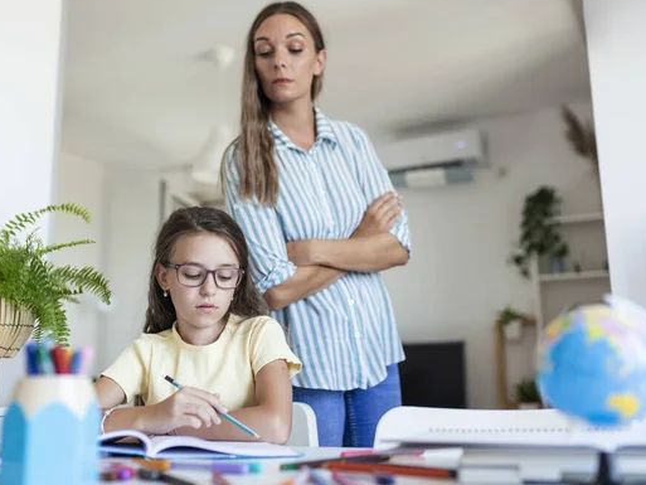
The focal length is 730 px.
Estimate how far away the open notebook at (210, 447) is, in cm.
83.3
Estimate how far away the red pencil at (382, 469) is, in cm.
67.0
